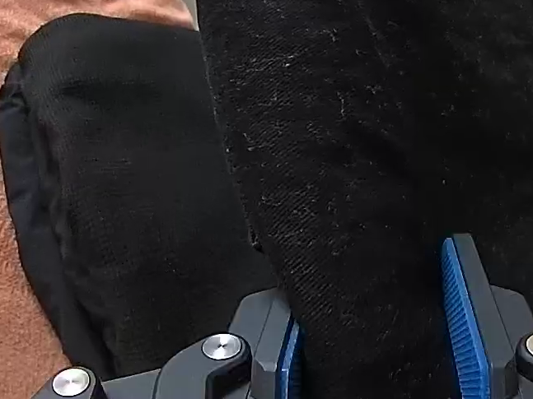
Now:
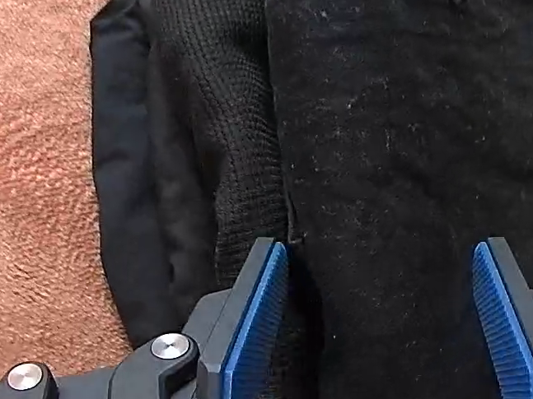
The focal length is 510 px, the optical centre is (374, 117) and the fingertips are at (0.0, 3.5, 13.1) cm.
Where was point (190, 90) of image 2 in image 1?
[53, 134]
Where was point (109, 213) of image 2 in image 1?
[21, 232]
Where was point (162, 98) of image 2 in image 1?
[40, 145]
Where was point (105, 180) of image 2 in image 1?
[16, 209]
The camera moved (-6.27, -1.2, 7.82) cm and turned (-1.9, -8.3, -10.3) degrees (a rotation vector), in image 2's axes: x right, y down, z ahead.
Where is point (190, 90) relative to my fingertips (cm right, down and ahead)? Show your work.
Match in image 1: (53, 134)
Lens distortion: too large to triangulate
Depth ~ 14.0 cm
Right of the camera ~ -5.3 cm
Down from the camera ~ -0.8 cm
Offset = (right, down, depth) - fingertips = (-5.3, -0.8, 14.0) - (0.0, 3.5, 13.1) = (-5.3, -4.3, 0.9) cm
If I closed now, would that point be between the fingertips? no
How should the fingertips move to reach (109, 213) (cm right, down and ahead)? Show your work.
Match in image 1: (21, 232)
Lens distortion: large, but it mostly cancels out here
With the camera's turn undone = (21, 232) rotated by (1.9, 8.3, 10.3) degrees = (110, 153)
Shift in y = 153 - 213 = -60 px
Pixels from centre = 153 - 117 = 36 px
Depth = (focal length * move down - pixels from centre * move ahead) / shift = (510 * (-1.2) - 36 * 7.82) / (-60) = (-612 - 281.52) / (-60) = -893.52 / (-60) = 14.9 cm
Right of the camera ~ -8.7 cm
Down from the camera ~ 3.1 cm
Offset = (right, down, depth) - fingertips = (-8.7, 3.1, 14.9) - (0.0, 3.5, 13.1) = (-8.7, -0.4, 1.8) cm
If I closed now, would that point be between the fingertips? no
